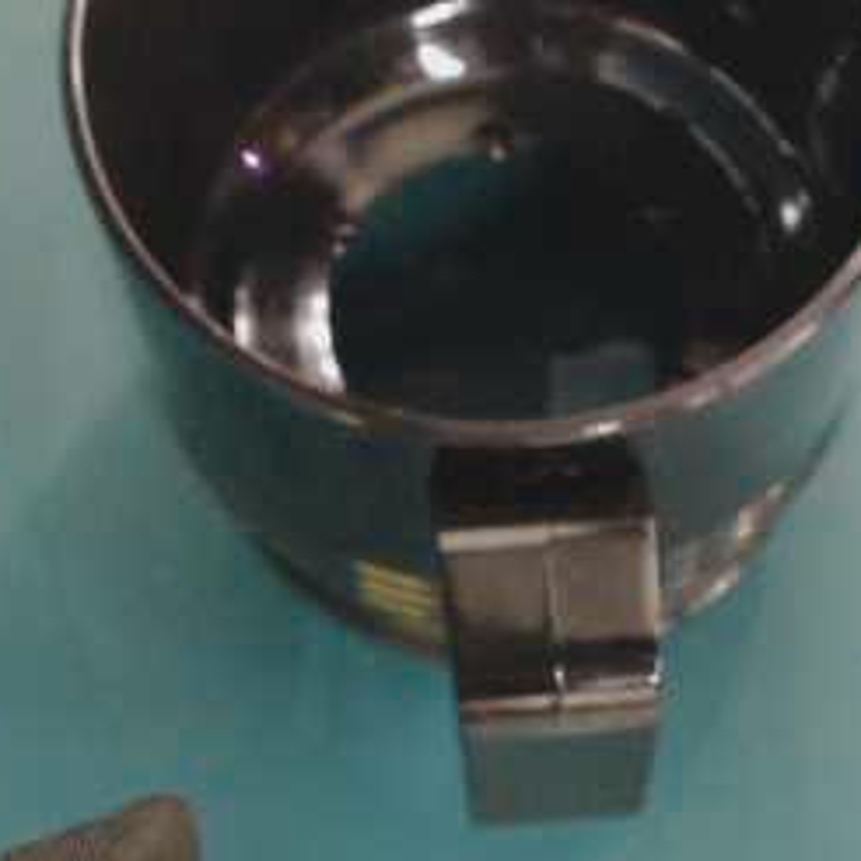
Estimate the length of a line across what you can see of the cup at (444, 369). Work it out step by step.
Actual size: about 6.0 cm
Endpoints: (159, 369), (852, 369)
Apparent size = 852 - 159 = 693 px
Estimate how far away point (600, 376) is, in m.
0.235
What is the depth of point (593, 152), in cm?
23.9
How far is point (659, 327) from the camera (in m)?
0.236
